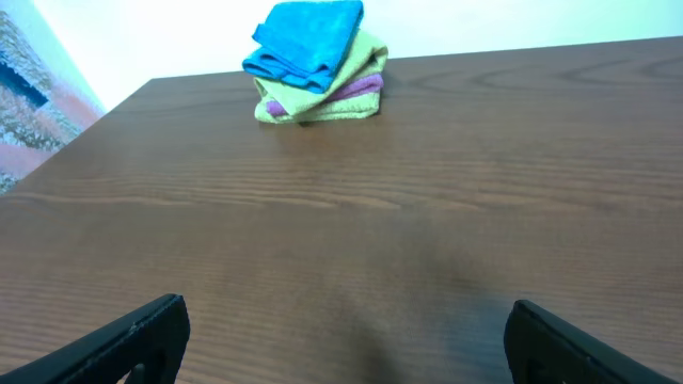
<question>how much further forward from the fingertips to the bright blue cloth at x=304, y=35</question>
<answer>40.1 cm</answer>
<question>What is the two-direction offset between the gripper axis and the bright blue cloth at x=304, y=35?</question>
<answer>5.0 cm left; 5.8 cm up</answer>
